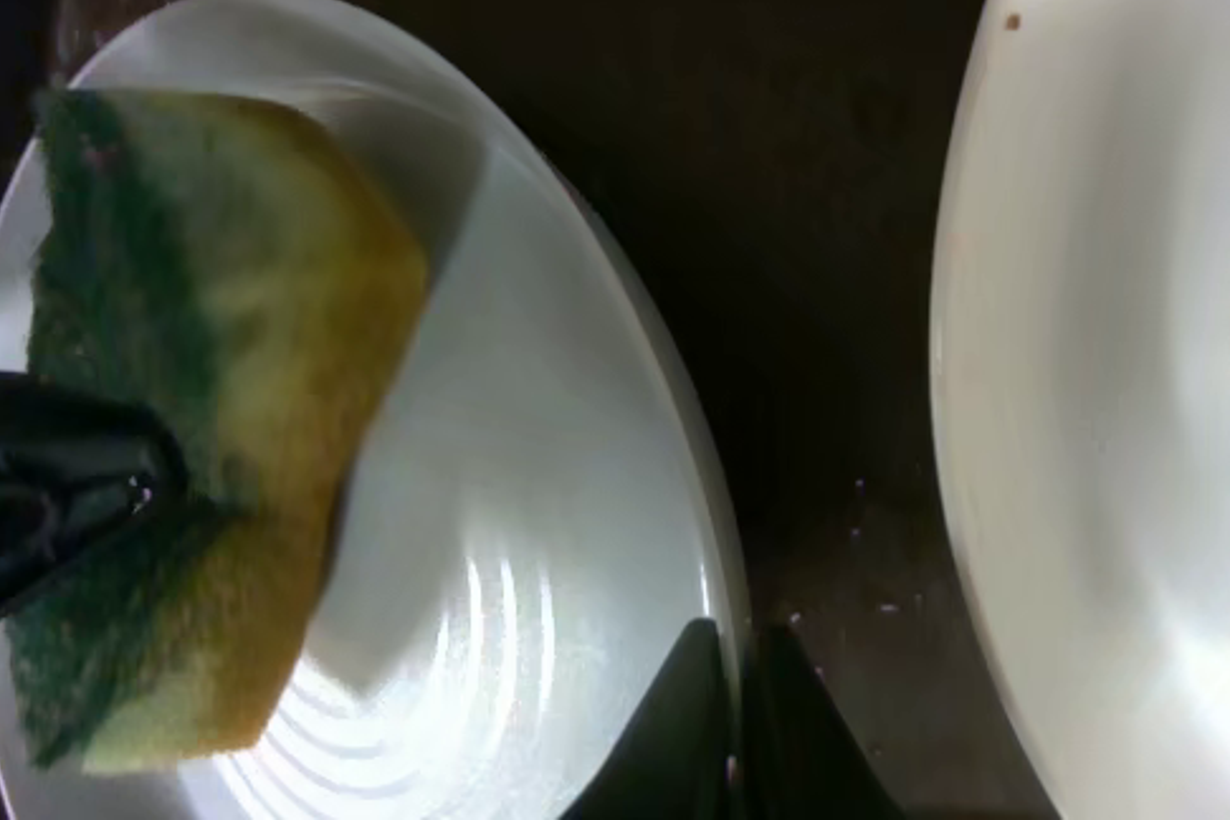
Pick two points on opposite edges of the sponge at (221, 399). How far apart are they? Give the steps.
Actual size ≈ 10.0 cm
Edges: (200, 756), (239, 99)
Apparent size = √((239 − 200)² + (756 − 99)²) = 658 px
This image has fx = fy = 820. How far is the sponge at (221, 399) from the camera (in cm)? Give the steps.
Distance from the camera = focal length × actual size / apparent size = 820 × 10.0 / 658 = 12.5 cm
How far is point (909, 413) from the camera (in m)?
0.112
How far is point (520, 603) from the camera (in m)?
0.129
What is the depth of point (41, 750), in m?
0.133
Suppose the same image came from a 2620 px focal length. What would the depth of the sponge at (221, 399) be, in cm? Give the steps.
Distance from the camera = focal length × actual size / apparent size = 2620 × 10.0 / 658 = 39.8 cm
